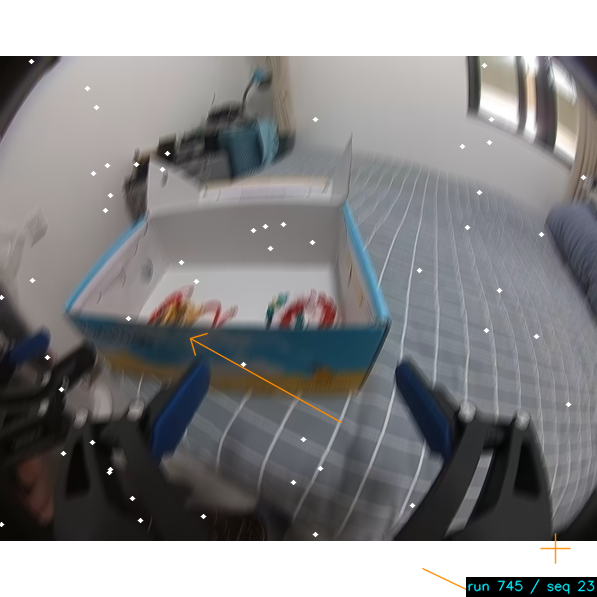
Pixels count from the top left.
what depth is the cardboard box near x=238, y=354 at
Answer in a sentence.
The depth is 6.8 inches.
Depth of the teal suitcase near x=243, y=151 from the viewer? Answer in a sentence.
Its depth is about 35.3 inches.
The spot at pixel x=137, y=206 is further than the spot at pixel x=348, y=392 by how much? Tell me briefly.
About 17.1 inches.
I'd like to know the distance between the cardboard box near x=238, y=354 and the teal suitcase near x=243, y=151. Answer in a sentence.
The distance is about 41.9 inches.
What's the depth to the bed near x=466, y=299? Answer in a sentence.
Its depth is about 12.7 inches.
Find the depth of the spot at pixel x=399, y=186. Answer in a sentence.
It's 31.8 inches away.
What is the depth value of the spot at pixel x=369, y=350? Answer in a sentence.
Its depth is about 6.6 inches.
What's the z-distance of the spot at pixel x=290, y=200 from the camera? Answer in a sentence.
It's about 12.2 inches away.
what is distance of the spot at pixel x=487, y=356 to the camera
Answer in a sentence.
It's about 9.4 inches away.
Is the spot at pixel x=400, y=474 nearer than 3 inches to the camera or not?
Nope
